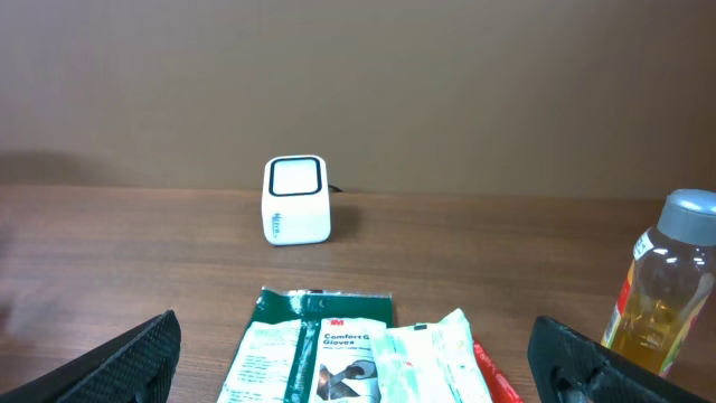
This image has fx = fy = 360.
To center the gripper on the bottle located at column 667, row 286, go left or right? right
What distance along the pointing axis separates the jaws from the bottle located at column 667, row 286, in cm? 12
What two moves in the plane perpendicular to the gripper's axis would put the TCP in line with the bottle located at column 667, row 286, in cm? right: 20, down: 7
